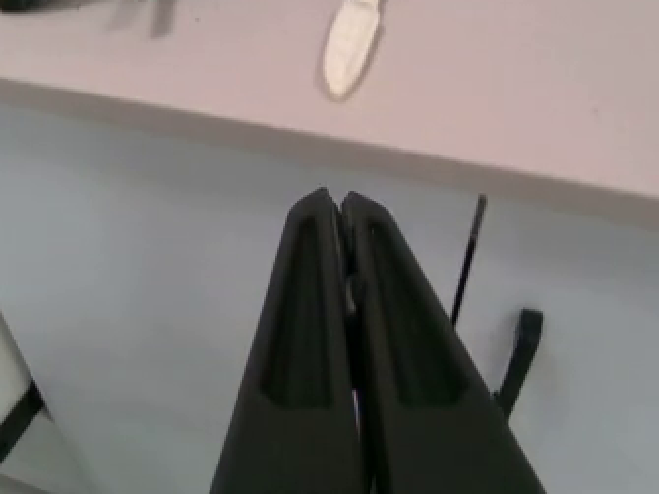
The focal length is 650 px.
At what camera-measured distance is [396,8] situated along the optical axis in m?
0.428

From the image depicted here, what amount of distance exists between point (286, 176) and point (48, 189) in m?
0.185

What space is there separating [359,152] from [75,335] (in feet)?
1.185

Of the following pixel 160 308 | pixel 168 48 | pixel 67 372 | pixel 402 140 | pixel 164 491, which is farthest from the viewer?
pixel 164 491

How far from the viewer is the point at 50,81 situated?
0.352 m

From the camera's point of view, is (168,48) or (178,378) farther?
(178,378)

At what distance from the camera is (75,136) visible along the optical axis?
383 millimetres

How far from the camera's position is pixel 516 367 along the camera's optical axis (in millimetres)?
372

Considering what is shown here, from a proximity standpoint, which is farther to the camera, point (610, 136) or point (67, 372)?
point (67, 372)

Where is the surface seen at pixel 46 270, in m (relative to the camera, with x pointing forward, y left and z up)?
(0.499, 0.225, -0.019)

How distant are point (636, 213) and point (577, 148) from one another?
42mm

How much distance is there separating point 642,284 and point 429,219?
0.111m

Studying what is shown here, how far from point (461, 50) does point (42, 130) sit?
0.857ft

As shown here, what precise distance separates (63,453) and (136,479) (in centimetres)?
10.3

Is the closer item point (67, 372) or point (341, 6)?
point (341, 6)

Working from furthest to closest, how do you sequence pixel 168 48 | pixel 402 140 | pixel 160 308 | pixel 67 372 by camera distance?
pixel 67 372 → pixel 160 308 → pixel 168 48 → pixel 402 140

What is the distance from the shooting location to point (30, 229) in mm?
468

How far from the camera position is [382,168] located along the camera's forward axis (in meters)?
0.316

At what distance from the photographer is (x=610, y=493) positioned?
0.468m

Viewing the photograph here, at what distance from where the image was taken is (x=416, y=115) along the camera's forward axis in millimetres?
331

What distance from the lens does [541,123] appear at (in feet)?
1.083

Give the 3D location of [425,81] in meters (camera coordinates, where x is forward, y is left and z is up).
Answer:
(0.357, -0.053, 0.091)

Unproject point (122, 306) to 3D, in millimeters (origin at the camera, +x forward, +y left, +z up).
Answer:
(499, 163, -47)
